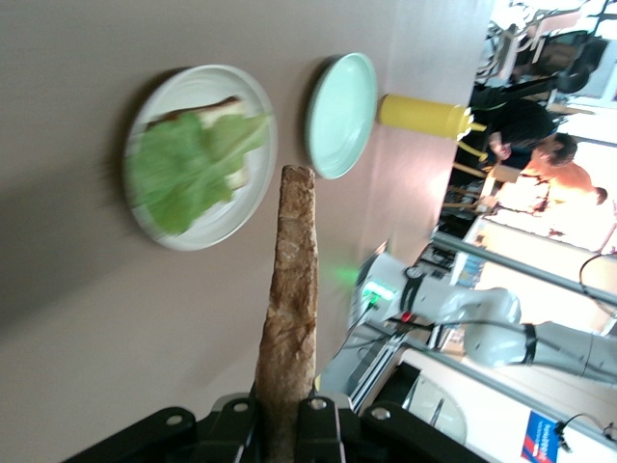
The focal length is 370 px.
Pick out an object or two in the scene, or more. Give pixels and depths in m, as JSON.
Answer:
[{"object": "held slice", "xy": [289, 318], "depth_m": 0.128}]

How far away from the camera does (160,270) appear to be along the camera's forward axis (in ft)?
1.41

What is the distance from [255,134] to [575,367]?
2.758 feet

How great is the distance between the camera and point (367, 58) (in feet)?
2.17

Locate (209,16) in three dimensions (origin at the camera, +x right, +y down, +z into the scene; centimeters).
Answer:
(-10.2, -22.0, 37.2)

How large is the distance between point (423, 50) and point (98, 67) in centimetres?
76.8

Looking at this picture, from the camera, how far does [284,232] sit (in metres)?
0.16

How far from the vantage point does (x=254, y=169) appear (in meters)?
0.48

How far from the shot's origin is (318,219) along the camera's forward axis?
71.1 cm

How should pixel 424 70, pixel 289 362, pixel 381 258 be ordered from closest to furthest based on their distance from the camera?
1. pixel 289 362
2. pixel 424 70
3. pixel 381 258

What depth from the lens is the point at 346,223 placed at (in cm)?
83.2

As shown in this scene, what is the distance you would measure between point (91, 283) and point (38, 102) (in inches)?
6.64

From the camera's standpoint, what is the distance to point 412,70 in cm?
85.1

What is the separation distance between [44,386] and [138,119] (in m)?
0.27

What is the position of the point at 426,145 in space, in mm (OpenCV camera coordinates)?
(354, -279, 1148)

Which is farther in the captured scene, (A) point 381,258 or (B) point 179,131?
(A) point 381,258

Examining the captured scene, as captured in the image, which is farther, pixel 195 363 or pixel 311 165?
pixel 311 165

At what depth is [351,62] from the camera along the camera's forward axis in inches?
22.84
